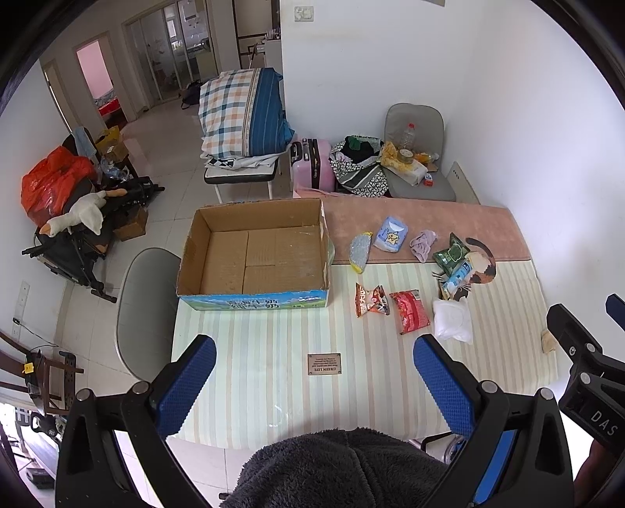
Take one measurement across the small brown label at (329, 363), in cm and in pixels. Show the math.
True size ≈ 7.4 cm
Edges: (307, 365), (341, 363)
Size in pixels = sqrt((341 - 307)^2 + (365 - 363)^2) = 34 px
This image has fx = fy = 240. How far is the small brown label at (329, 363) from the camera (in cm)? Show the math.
Depth = focal length * true size / size in pixels = 240 * 7.4 / 34 = 52.2 cm
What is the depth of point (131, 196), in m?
1.417
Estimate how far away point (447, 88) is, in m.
0.892
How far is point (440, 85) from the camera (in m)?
0.886
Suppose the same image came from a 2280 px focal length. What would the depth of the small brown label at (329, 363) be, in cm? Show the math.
Depth = focal length * true size / size in pixels = 2280 * 7.4 / 34 = 496.2 cm
